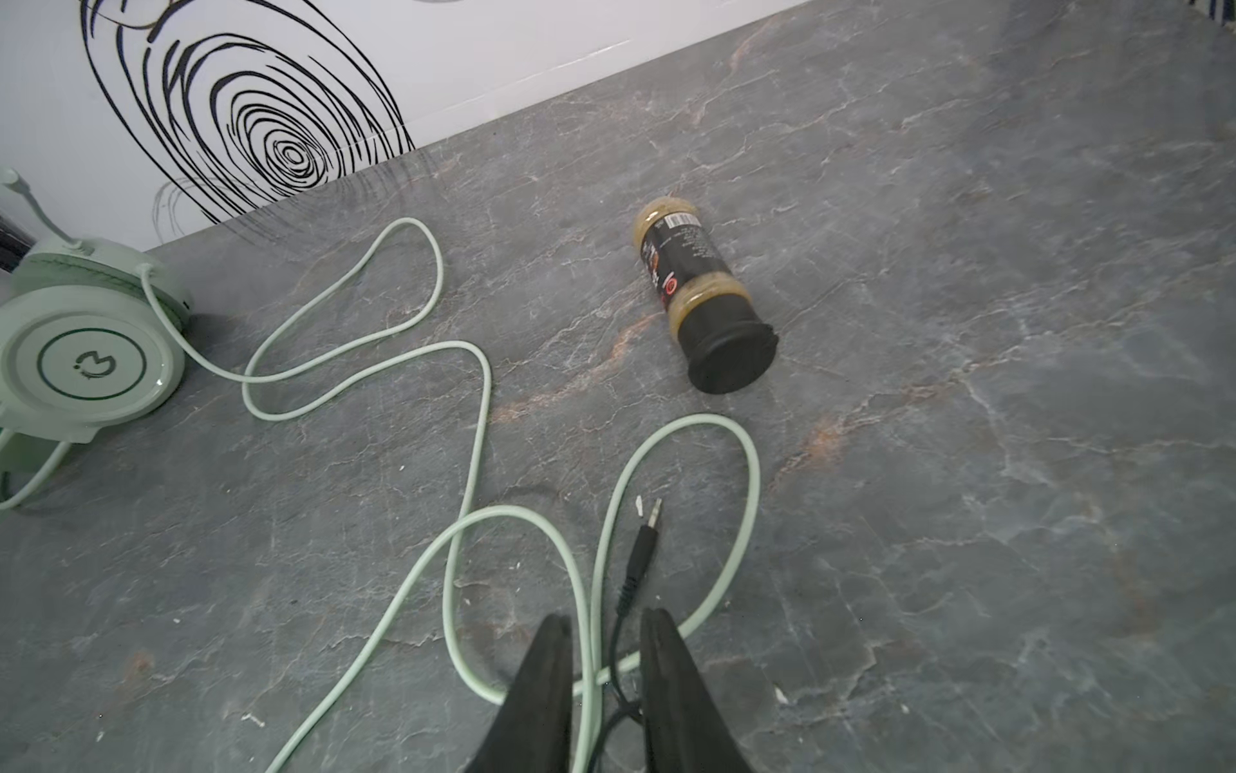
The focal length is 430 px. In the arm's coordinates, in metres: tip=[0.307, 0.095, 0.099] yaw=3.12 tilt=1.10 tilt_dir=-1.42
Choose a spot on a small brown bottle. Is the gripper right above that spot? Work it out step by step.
Small brown bottle: pixel (727, 342)
Going straight down, the gripper lands at: (671, 659)
Gap right in the image ≈ 0.041 m
Gap up in the image ≈ 0.105 m
Image right, in the arm's axes = (cos(yaw), sin(yaw)) = (cos(3.12), sin(3.12)) = (-1.000, 0.022)
Image up, in the arm's axes = (-sin(yaw), cos(yaw)) = (-0.022, -1.000)
Move = gap right * image right + gap up * image up = 0.041 * (-1.000, 0.022) + 0.105 * (-0.022, -1.000) = (-0.043, -0.104) m
New position = tip + move = (0.307, 0.095) + (-0.043, -0.104) = (0.264, -0.009) m
Distance to move = sqrt((-0.043)^2 + (-0.104)^2) = 0.113 m
Lined up (within 0.02 m)? 0.113 >= 0.02, so no
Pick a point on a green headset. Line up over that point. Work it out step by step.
Green headset: pixel (92, 361)
Going straight down, the gripper lands at: (671, 659)
Gap right in the image ≈ -0.397 m
Gap up in the image ≈ 0.180 m
Image right, in the arm's axes = (cos(yaw), sin(yaw)) = (cos(3.12), sin(3.12)) = (-1.000, 0.022)
Image up, in the arm's axes = (-sin(yaw), cos(yaw)) = (-0.022, -1.000)
Move = gap right * image right + gap up * image up = -0.397 * (-1.000, 0.022) + 0.180 * (-0.022, -1.000) = (0.393, -0.189) m
New position = tip + move = (0.307, 0.095) + (0.393, -0.189) = (0.700, -0.094) m
Distance to move = sqrt(0.393^2 + (-0.189)^2) = 0.436 m
Lined up before moving (within 0.02 m)? 0.436 >= 0.02, so no
